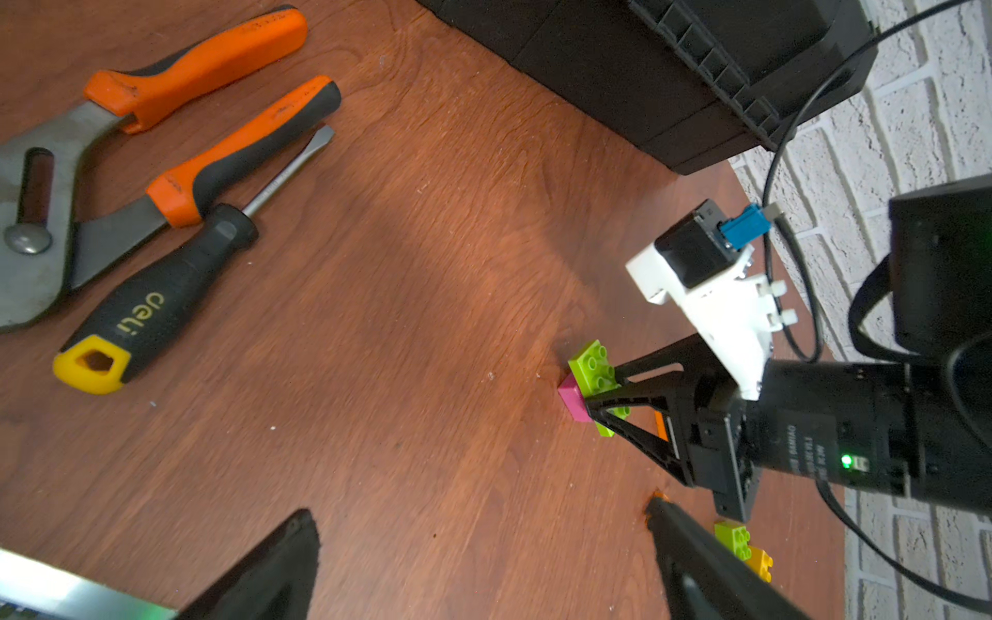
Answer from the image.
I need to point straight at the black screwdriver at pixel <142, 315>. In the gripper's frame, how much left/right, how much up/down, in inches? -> 5.2 inches left, 1.2 inches up
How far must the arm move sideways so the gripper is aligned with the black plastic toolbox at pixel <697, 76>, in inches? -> 6.9 inches right
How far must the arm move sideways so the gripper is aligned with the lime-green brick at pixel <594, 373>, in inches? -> 3.3 inches right
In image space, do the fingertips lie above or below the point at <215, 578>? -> above
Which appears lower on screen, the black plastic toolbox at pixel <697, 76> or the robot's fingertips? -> the robot's fingertips
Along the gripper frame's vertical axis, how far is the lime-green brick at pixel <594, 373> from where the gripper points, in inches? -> 2.9 inches down
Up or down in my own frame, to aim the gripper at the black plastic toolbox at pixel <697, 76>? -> up
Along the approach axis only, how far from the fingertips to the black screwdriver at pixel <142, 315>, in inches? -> 2.2 inches
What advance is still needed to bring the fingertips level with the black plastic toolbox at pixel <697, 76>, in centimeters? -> 28.2 centimeters
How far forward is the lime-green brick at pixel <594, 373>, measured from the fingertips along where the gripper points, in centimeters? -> 16.8 centimeters
